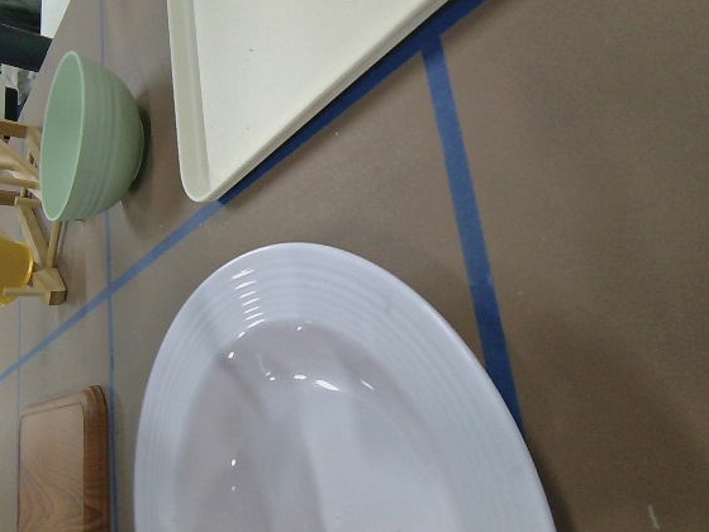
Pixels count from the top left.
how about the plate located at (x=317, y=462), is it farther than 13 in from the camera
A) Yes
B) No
B
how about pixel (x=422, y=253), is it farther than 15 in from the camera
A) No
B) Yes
A
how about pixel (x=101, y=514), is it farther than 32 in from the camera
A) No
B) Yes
A
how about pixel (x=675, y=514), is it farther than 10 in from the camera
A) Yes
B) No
B
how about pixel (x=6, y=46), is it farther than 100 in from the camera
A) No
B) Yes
A
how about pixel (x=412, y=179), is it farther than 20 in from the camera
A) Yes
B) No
B
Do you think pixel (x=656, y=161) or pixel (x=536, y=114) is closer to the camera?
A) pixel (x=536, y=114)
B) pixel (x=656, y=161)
B
